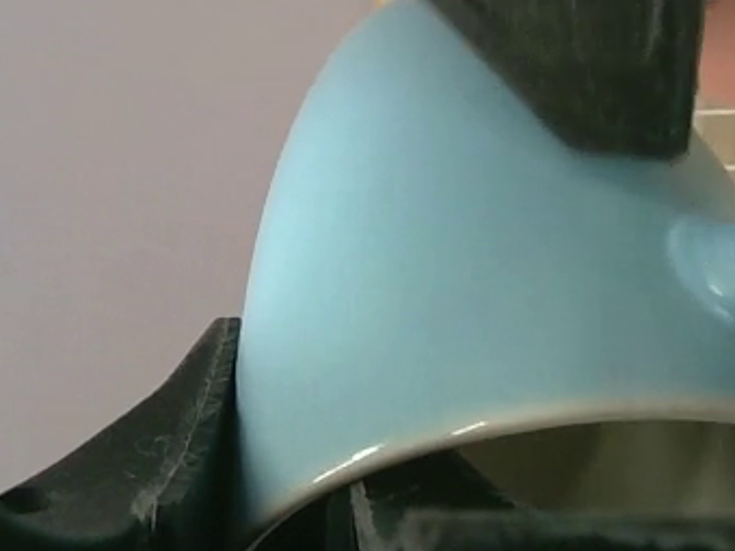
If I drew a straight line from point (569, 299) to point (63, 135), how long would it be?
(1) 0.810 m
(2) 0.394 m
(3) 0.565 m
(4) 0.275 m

3

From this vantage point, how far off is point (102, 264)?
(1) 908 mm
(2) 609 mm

2

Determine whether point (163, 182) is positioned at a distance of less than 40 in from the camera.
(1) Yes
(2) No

1

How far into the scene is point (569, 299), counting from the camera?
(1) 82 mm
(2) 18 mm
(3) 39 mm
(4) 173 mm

1

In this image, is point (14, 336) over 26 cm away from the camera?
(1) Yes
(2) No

1

